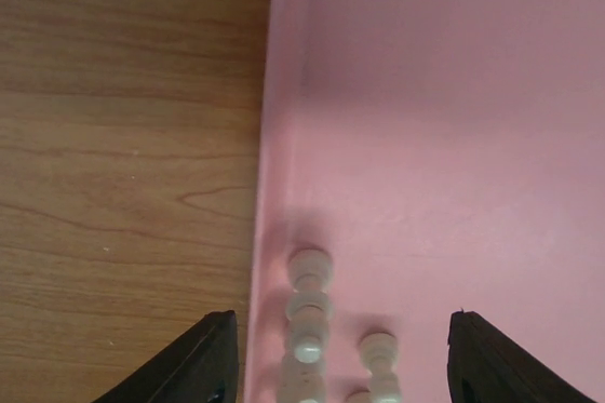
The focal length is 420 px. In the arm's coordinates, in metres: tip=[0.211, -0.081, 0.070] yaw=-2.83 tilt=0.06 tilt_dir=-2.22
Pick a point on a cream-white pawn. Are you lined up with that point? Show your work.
Cream-white pawn: at (310, 269)
Spot straight below the gripper: (336, 219)
Offset right in the image ~ -0.010 m
Offset up in the image ~ -0.017 m
Image right, in the arm's axes = (cos(yaw), sin(yaw)) = (cos(-2.83), sin(-2.83)) = (-0.952, -0.307)
Image up, in the arm's axes = (-sin(yaw), cos(yaw)) = (0.307, -0.952)
Move = offset right * image right + offset up * image up = -0.010 * (-0.952, -0.307) + (-0.017) * (0.307, -0.952) = (0.004, 0.019) m
New position = tip + move = (0.211, -0.081) + (0.004, 0.019) = (0.215, -0.062) m
Length of the move = sqrt(0.004**2 + 0.019**2) = 0.019 m
Lined up (within 0.02 m)? 0.019 < 0.02, so yes
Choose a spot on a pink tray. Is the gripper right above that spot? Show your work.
Pink tray: at (476, 130)
Spot straight below the gripper: (336, 219)
Offset right in the image ~ 0.046 m
Offset up in the image ~ 0.032 m
Image right, in the arm's axes = (cos(yaw), sin(yaw)) = (cos(-2.83), sin(-2.83)) = (-0.952, -0.307)
Image up, in the arm's axes = (-sin(yaw), cos(yaw)) = (0.307, -0.952)
Move = offset right * image right + offset up * image up = 0.046 * (-0.952, -0.307) + 0.032 * (0.307, -0.952) = (-0.034, -0.045) m
New position = tip + move = (0.211, -0.081) + (-0.034, -0.045) = (0.177, -0.126) m
Length of the move = sqrt((-0.034)**2 + (-0.045)**2) = 0.056 m
Lined up (within 0.02 m)? 0.056 >= 0.02, so no
